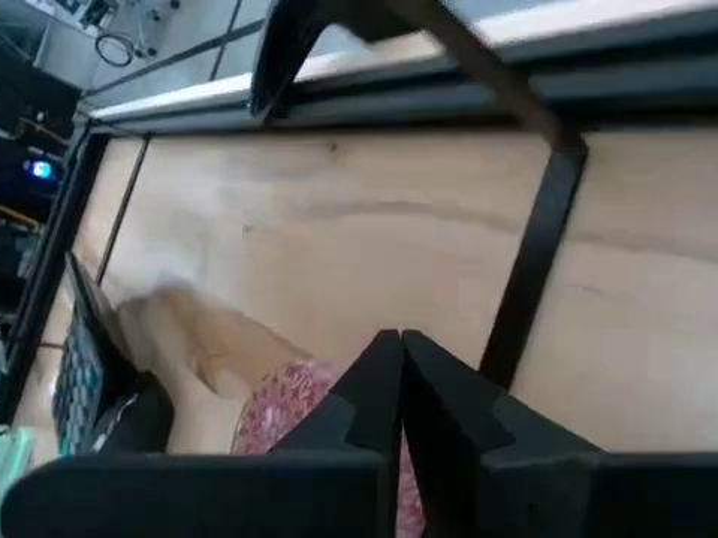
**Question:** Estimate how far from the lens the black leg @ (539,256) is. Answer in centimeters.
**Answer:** 13.3cm.

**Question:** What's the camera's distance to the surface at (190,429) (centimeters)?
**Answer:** 25.0cm.

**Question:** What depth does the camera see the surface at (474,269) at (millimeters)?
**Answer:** 148mm.

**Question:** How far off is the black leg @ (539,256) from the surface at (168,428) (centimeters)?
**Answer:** 22.5cm.

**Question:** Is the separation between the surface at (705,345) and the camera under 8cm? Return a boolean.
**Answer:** False

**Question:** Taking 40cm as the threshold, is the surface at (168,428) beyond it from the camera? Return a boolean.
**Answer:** False

